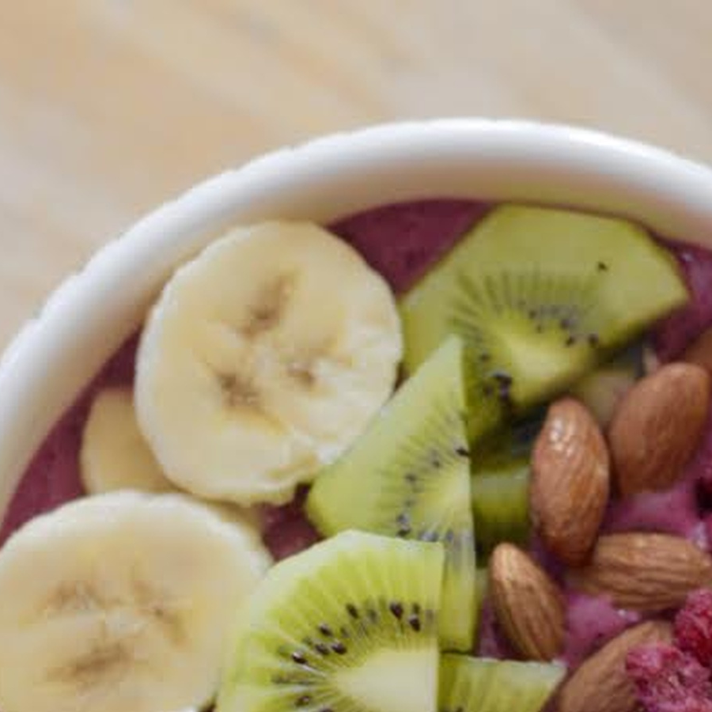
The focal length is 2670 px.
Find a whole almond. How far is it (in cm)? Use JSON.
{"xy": [569, 482], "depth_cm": 33.6}
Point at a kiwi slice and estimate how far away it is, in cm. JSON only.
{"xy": [413, 482], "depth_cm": 34.0}
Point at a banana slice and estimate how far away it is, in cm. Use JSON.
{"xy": [263, 361], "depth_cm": 34.7}
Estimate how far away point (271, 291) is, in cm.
34.5
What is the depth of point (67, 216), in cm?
38.3
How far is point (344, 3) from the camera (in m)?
0.391
